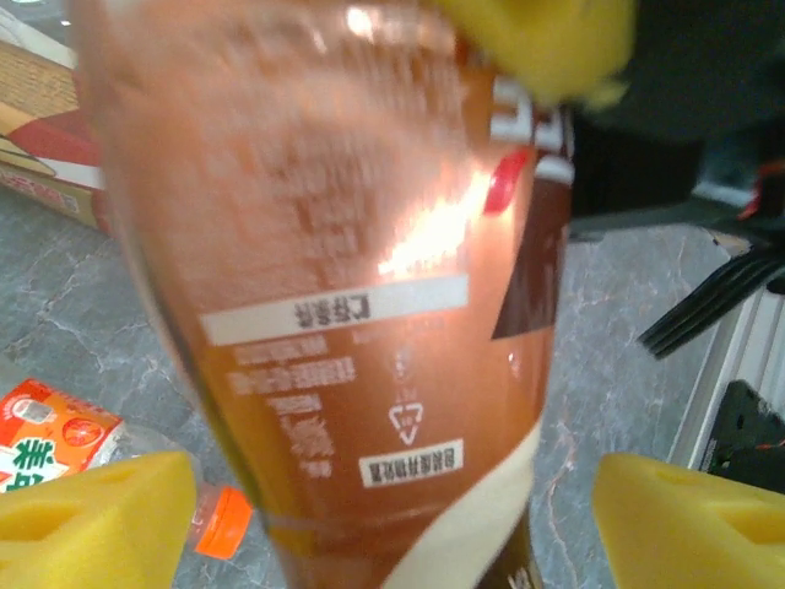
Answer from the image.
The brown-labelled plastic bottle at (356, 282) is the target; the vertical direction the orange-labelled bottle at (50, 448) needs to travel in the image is up.
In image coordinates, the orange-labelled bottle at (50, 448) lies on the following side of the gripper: left.
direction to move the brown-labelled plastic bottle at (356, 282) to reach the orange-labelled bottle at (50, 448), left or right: left
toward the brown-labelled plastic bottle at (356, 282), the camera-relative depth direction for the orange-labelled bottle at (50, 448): closer
